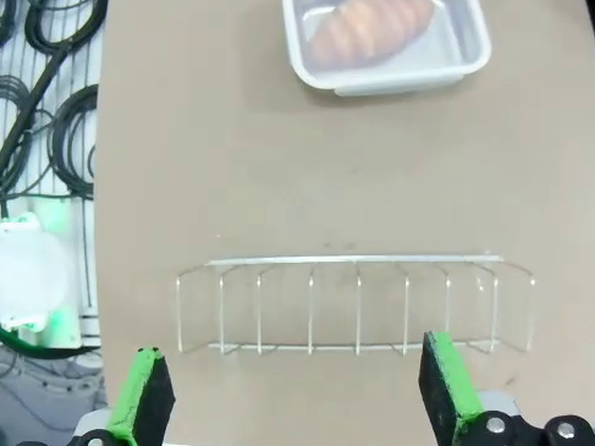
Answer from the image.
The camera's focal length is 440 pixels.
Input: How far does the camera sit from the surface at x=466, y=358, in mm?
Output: 416 millimetres
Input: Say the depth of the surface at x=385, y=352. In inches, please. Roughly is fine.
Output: 17 inches
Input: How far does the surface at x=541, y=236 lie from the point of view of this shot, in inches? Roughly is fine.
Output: 16 inches
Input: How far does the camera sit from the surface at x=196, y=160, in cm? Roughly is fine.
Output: 48 centimetres
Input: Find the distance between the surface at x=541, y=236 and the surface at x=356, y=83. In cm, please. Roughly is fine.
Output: 25 centimetres
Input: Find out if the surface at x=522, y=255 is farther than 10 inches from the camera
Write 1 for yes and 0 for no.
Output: 1
